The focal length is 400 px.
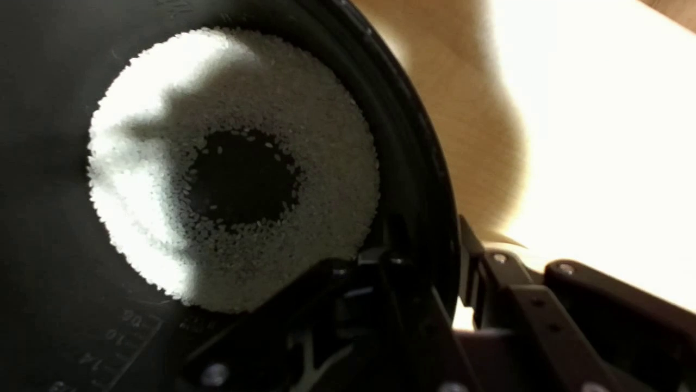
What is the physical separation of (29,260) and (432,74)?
24.7cm

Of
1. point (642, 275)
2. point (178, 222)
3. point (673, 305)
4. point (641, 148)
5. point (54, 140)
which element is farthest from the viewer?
point (642, 275)

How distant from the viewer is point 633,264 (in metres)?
0.296

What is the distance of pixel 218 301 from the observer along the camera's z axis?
0.259 metres

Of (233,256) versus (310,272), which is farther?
(233,256)

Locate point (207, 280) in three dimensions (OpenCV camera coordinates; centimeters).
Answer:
(-9.2, 5.4, 25.7)

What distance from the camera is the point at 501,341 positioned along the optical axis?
9.4cm

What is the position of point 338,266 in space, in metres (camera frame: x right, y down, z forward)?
(-0.004, 0.021, 0.120)

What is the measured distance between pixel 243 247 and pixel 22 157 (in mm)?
121

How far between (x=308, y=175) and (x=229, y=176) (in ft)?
0.159

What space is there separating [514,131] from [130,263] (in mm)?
263

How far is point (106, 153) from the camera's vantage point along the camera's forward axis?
236mm

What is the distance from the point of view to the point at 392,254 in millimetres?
129

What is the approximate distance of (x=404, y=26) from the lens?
25.3 centimetres

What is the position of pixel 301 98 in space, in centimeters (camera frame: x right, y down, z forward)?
(-2.9, -5.7, 23.2)

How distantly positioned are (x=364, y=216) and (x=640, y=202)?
0.200m

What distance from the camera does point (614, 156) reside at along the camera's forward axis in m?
0.275

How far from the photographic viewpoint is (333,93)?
229mm

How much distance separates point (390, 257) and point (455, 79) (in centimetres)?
17.4

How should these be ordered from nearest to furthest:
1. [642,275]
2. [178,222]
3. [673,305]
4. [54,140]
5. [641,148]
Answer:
[673,305], [54,140], [178,222], [641,148], [642,275]

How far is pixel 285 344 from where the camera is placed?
9.1 cm

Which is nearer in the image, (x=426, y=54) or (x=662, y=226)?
(x=426, y=54)

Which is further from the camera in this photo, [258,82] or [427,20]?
[427,20]
